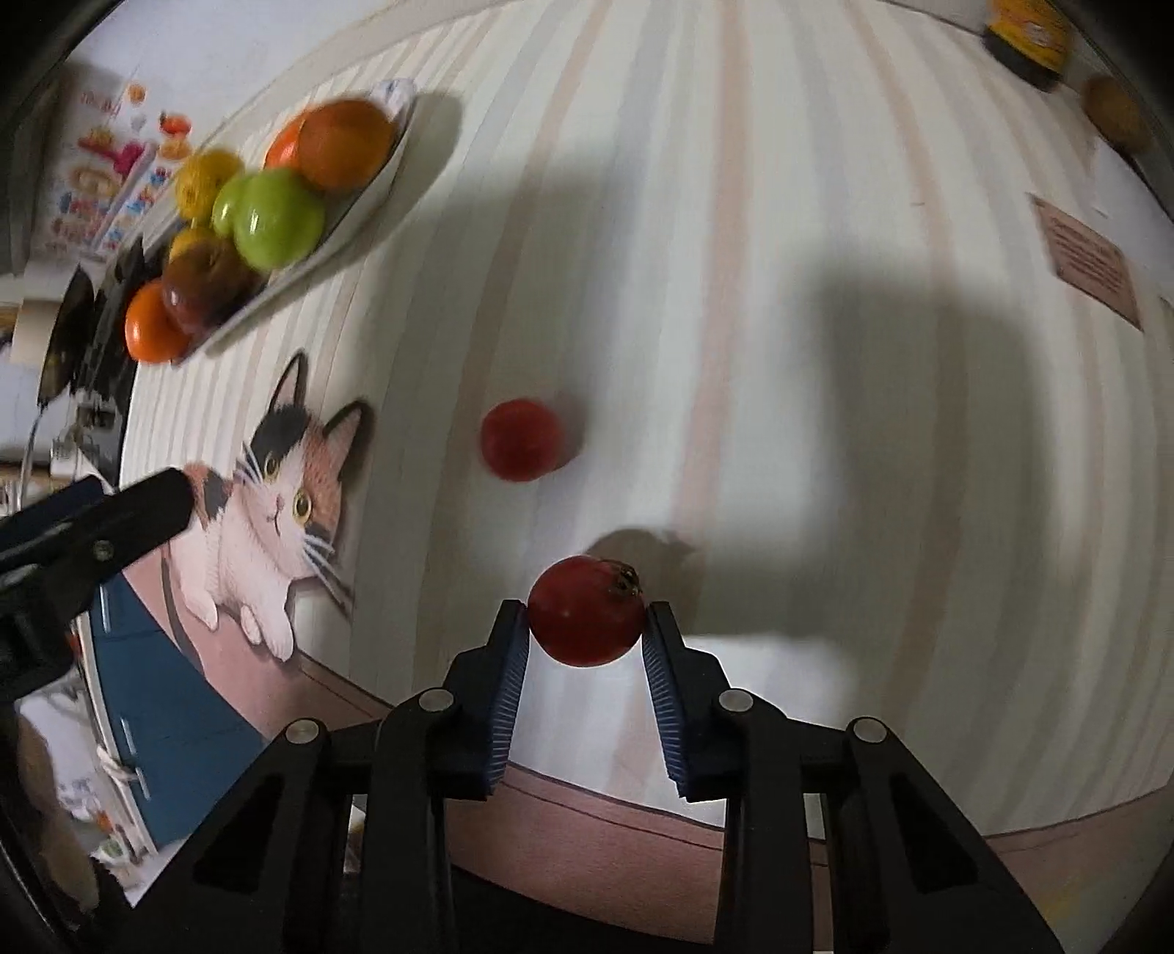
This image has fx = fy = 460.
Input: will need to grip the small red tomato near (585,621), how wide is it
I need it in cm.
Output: About 3.1 centimetres, judging by the image.
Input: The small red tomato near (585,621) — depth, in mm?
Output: 107 millimetres.
